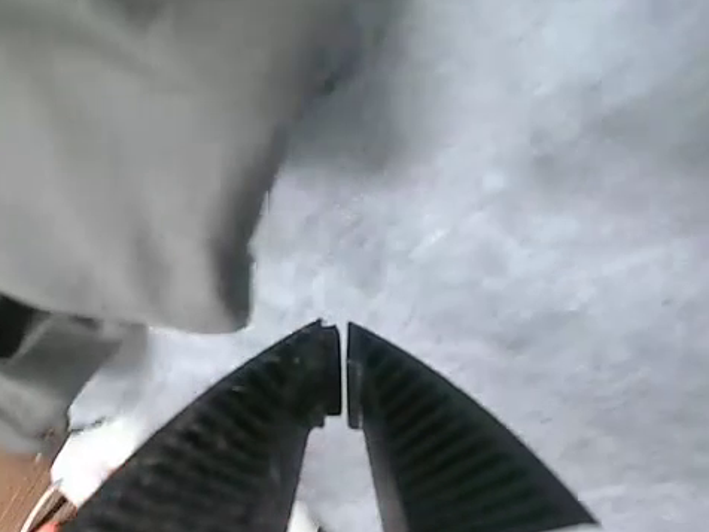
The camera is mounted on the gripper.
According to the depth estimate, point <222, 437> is 10.1 centimetres from the camera.
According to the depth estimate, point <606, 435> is 19.2 centimetres from the camera.
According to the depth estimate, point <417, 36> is 12.0 centimetres from the camera.
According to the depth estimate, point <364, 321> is 18.3 centimetres from the camera.
